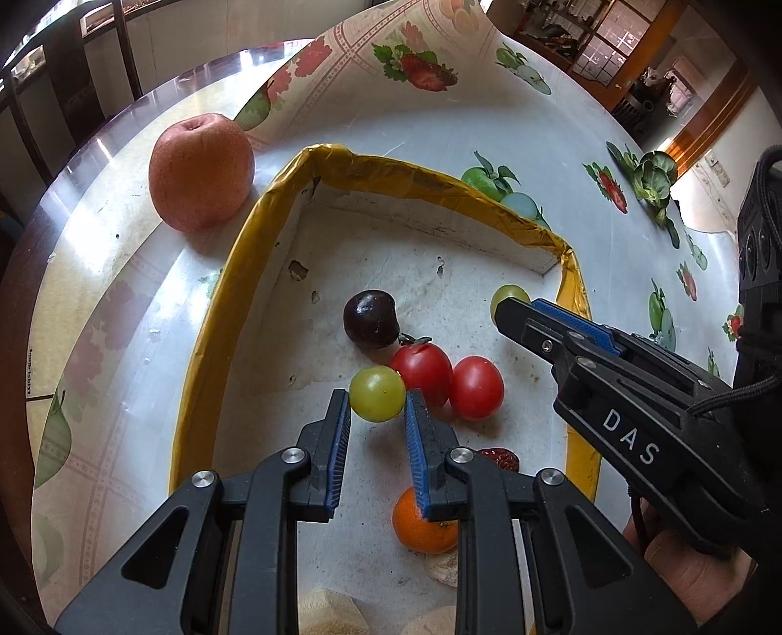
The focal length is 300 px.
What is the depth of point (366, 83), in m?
0.207
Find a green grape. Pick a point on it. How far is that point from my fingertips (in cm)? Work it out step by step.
Where the fingertips would meet: pixel (375, 398), depth: about 13.1 cm
Green grape: pixel (376, 391), depth: about 11.2 cm
Ahead = object depth - fingertip depth = 11.2 - 13.1 = -1.9 cm
Right of the fingertips: about 0.0 cm
Down from the fingertips: about -0.8 cm
Total distance = sqrt(ahead^2 + right^2 + down^2) = sqrt((-1.9)^2 + 0.0^2 + (-0.8)^2) = 2.1 cm
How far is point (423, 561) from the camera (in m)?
0.115
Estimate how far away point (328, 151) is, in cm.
13.7
